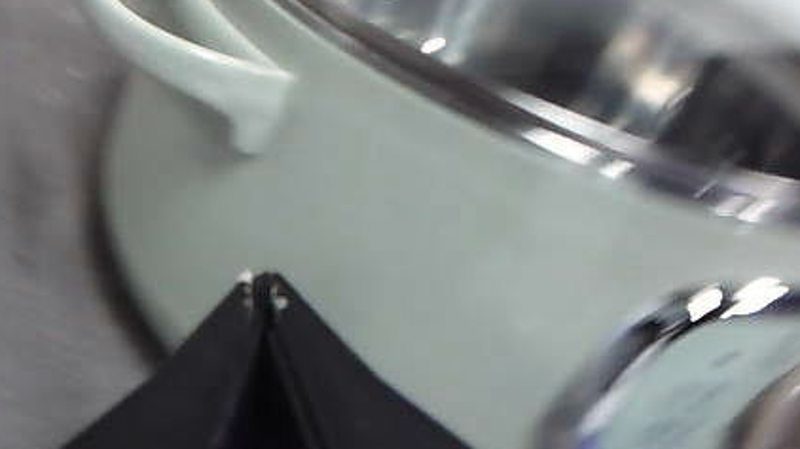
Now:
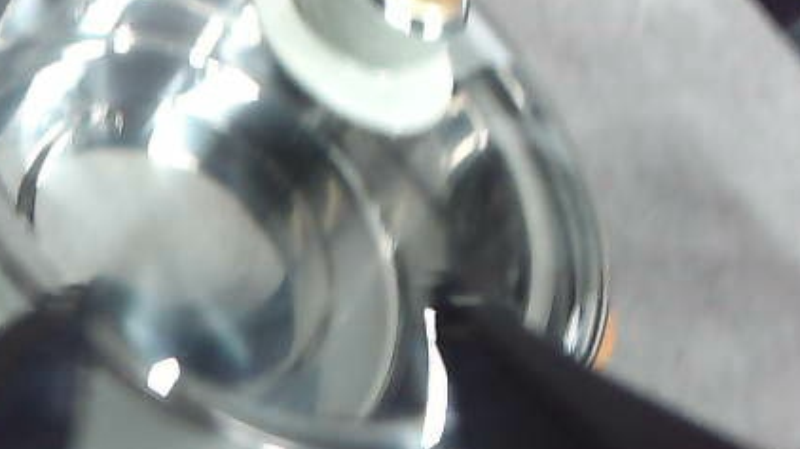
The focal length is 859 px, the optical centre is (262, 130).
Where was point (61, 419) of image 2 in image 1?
on the gripper
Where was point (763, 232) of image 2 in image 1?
out of view
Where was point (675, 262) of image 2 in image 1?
out of view
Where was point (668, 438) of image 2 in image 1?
on the gripper
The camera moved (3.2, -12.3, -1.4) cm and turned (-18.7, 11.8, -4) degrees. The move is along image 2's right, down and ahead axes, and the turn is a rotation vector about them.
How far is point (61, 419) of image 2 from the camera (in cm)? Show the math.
Same point in image 1: it moves with the camera, so can't triangulate
Depth ≈ 11.4 cm
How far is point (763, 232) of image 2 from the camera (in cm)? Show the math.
Same point in image 1: out of view, so can't triangulate
Depth ≈ 66.7 cm
